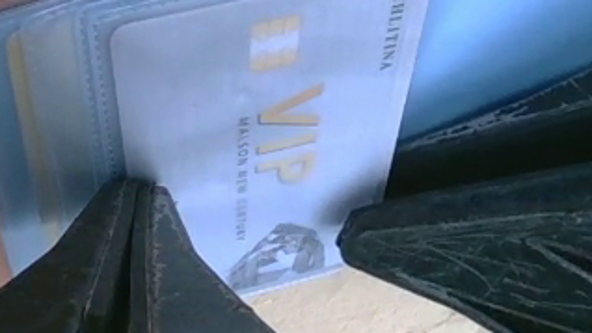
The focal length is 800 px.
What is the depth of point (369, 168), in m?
0.165
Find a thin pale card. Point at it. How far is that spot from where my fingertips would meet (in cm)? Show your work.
Where the fingertips would meet: pixel (135, 198), depth ≈ 14.8 cm
Thin pale card: pixel (261, 79), depth ≈ 13.9 cm
Ahead = object depth - fingertip depth = 13.9 - 14.8 = -0.9 cm
Right of the fingertips ≈ 2.2 cm
Down from the fingertips ≈ -2.2 cm
Straight-line distance = sqrt(ahead^2 + right^2 + down^2) = sqrt((-0.9)^2 + 2.2^2 + (-2.2)^2) = 3.2 cm
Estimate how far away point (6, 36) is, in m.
0.119
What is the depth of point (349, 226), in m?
0.163
